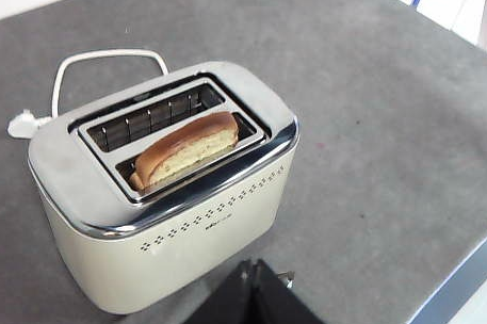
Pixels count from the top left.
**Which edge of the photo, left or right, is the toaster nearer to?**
left

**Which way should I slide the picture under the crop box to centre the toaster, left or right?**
right

